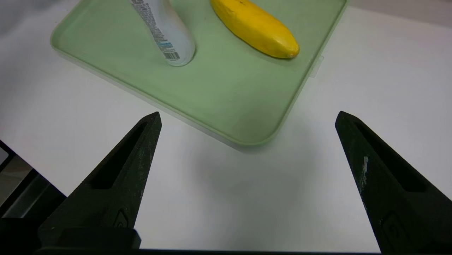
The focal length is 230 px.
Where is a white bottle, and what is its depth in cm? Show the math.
Position in the image: (170, 33)
Endpoints: (152, 35), (179, 18)
Span in pixels = √((179 - 152)² + (35 - 18)²) = 32 px
True span ≈ 3.5 cm
Distance = focal length · true span / span in pixels = 230 · 3.5 / 32 = 25.2 cm
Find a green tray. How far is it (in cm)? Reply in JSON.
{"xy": [233, 91], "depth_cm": 26.5}
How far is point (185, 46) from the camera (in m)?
0.27
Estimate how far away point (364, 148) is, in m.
0.09
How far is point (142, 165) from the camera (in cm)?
9.4
